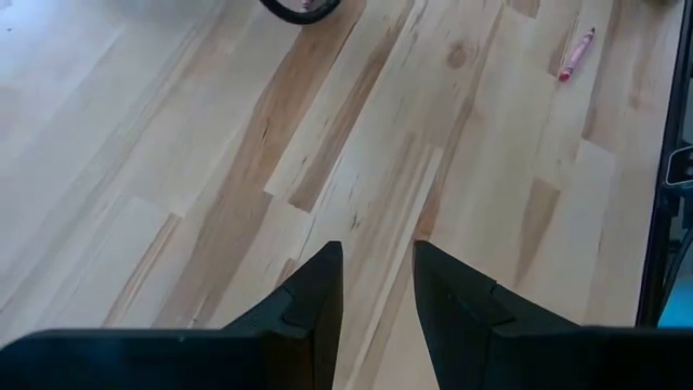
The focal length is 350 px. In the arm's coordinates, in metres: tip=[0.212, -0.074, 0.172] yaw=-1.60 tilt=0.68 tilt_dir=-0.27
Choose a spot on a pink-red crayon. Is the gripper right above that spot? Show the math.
Pink-red crayon: pixel (578, 52)
Where the gripper would land: (318, 290)
Offset right in the picture ≈ 0.289 m
Offset up in the picture ≈ 0.265 m
Picture right, in the arm's axes = (cos(yaw), sin(yaw)) = (cos(-1.60), sin(-1.60)) = (-0.029, -1.000)
Picture up, in the arm's axes = (-sin(yaw), cos(yaw)) = (1.000, -0.029)
Move = offset right × picture right + offset up × picture up = 0.289 × (-0.029, -1.000) + 0.265 × (1.000, -0.029) = (0.257, -0.297) m
New position = tip + move = (0.212, -0.074) + (0.257, -0.297) = (0.469, -0.371) m
Length of the move = √(0.257² + (-0.297)²) = 0.393 m
Lined up (within 0.02 m)? 0.393 ≥ 0.02, so no
